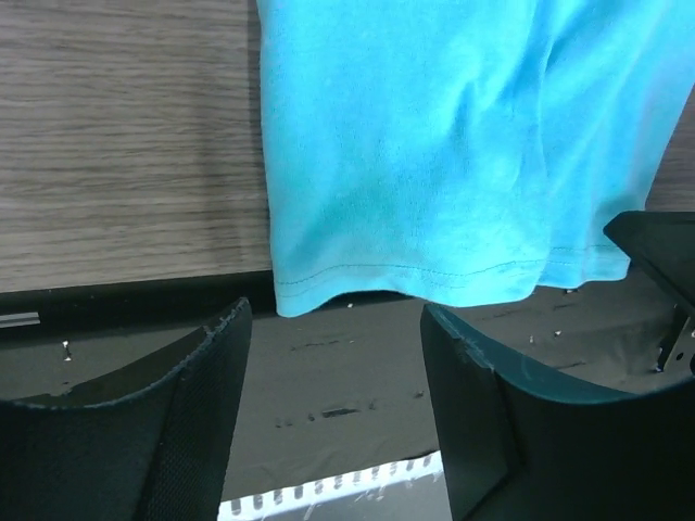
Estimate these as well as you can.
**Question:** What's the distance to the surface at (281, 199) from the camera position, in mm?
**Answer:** ~146 mm.

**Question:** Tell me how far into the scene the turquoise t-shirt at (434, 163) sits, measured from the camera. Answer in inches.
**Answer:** ~6.2 in.

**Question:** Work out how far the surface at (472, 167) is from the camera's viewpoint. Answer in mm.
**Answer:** ~160 mm.

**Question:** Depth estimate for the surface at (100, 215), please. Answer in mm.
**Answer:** ~136 mm.

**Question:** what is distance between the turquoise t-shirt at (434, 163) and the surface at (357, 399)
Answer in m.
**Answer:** ~0.119 m.

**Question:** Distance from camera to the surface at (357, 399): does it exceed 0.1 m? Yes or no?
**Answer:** Yes.

